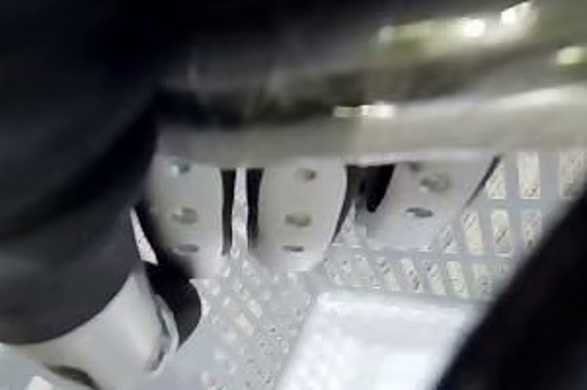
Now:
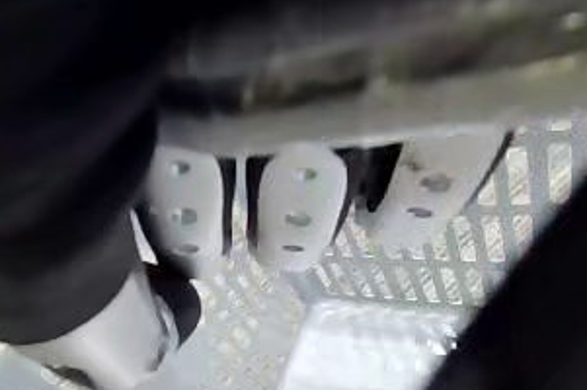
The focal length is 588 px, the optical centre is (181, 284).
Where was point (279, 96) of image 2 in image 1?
on the gripper
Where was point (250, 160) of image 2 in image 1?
on the gripper
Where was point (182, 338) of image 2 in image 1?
on the gripper
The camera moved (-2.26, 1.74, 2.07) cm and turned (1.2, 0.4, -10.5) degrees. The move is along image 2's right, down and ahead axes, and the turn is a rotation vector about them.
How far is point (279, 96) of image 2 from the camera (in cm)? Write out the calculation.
Match in image 1: it moves with the camera, so can't triangulate
Depth ≈ 6.5 cm
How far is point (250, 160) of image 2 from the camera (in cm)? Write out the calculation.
Match in image 1: it moves with the camera, so can't triangulate
Depth ≈ 9.4 cm
